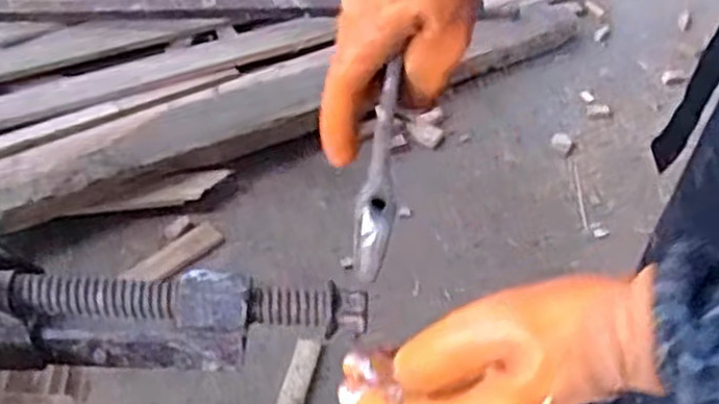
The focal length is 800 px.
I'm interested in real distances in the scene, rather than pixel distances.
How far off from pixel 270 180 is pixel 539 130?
1.758 feet

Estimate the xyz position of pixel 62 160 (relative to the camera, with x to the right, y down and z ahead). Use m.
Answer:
(-0.491, -0.066, 1.320)

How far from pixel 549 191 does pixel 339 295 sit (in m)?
1.080

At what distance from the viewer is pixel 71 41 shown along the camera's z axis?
1.618 meters

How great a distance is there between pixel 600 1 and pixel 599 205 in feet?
2.275

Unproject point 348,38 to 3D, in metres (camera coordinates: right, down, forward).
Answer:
(-0.006, -0.093, 0.459)

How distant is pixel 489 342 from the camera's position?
14.47 inches

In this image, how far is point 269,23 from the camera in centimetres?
168.7

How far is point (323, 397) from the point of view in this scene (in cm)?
112.0

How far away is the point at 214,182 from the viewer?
4.545ft

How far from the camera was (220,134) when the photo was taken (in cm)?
138.3

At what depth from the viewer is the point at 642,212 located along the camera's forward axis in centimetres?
140.5

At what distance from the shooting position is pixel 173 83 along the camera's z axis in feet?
5.003

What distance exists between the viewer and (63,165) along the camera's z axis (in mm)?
1310

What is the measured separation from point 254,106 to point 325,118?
0.978m

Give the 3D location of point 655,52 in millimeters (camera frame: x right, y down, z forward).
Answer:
(661, -332, 1813)

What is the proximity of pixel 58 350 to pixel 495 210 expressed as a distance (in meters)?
1.056
